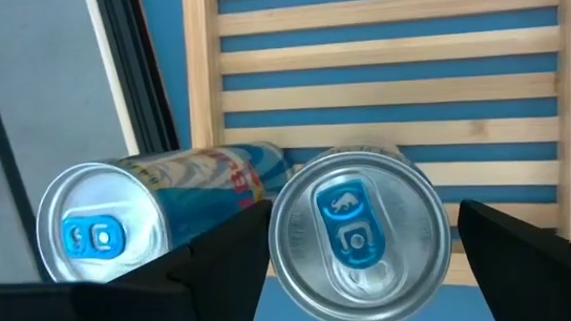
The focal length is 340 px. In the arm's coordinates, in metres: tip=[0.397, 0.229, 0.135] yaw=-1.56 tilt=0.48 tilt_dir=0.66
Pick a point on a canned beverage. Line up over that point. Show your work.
Canned beverage: at (361, 238)
Where the gripper would land: (367, 215)
Offset right in the image ≈ 0.001 m
Offset up in the image ≈ -0.005 m
Image right, in the arm's axes = (cos(yaw), sin(yaw)) = (cos(-1.56), sin(-1.56)) = (0.011, -1.000)
Image up, in the arm's axes = (-sin(yaw), cos(yaw)) = (1.000, 0.011)
Move = offset right × image right + offset up × image up = 0.001 × (0.011, -1.000) + (-0.005) × (1.000, 0.011) = (-0.005, -0.001) m
Goal = tip + move = (0.397, 0.229) + (-0.005, -0.001) = (0.392, 0.228) m
Length of the move = √((-0.005)² + (-0.001)²) = 0.005 m
Lined up to begin with (within 0.02 m)? 0.005 < 0.02, so yes
